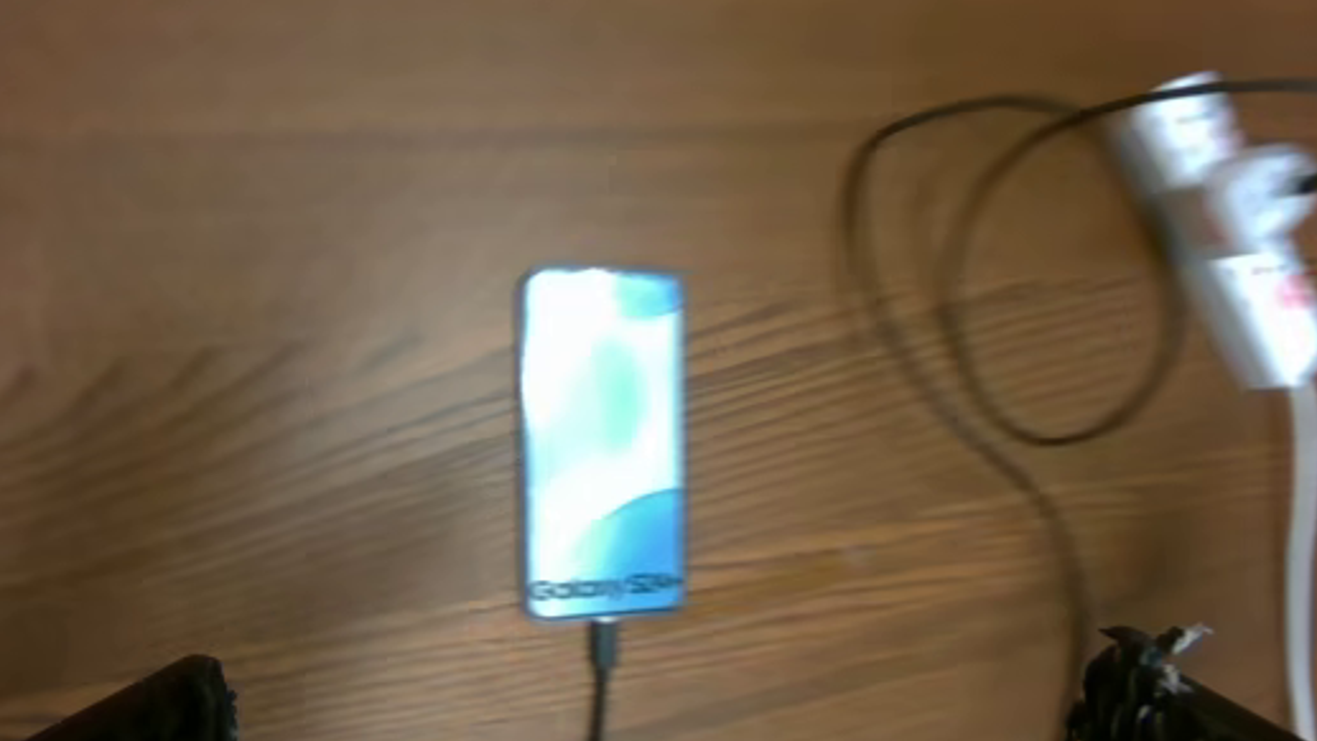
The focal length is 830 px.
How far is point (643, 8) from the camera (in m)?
0.40
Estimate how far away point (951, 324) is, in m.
0.46
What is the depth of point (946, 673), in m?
0.45
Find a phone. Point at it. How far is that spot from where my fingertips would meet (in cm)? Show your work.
Where the fingertips would meet: pixel (624, 702), depth: about 9.5 cm
Phone: pixel (599, 314), depth: about 37.9 cm
Forward = object depth - fingertip depth = 37.9 - 9.5 = 28.4 cm
Right of the fingertips: about -1.4 cm
Down from the fingertips: about -7.7 cm
Total distance = sqrt(forward^2 + right^2 + down^2) = sqrt(28.4^2 + (-1.4)^2 + (-7.7)^2) = 29.5 cm
